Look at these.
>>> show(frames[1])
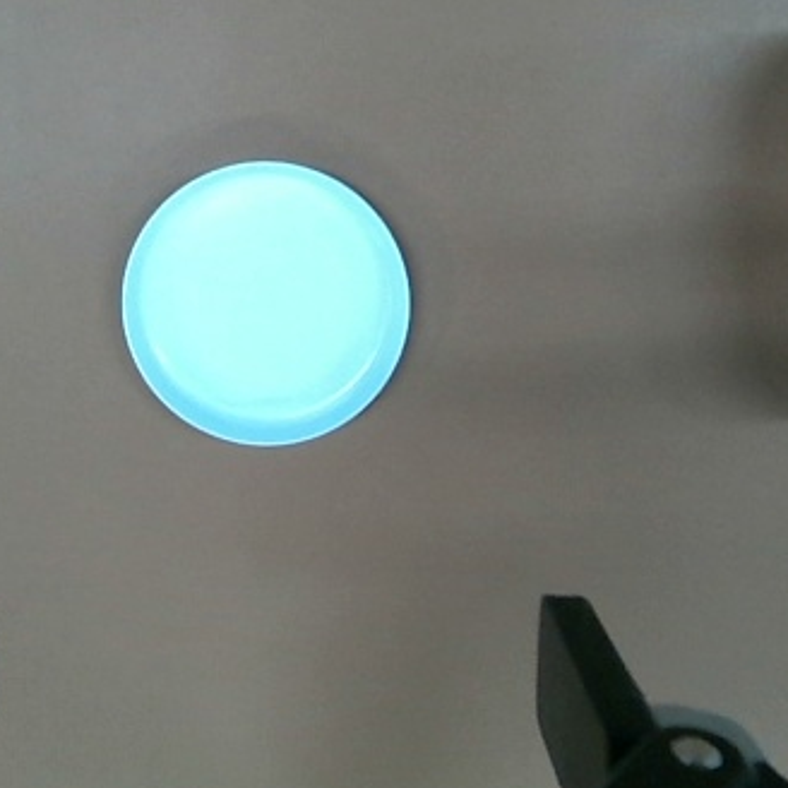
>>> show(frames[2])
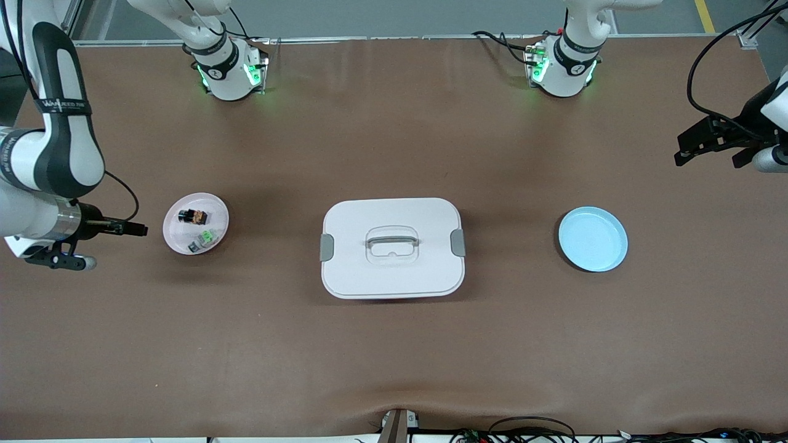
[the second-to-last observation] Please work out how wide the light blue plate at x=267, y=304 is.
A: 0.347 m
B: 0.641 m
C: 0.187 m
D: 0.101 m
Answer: C
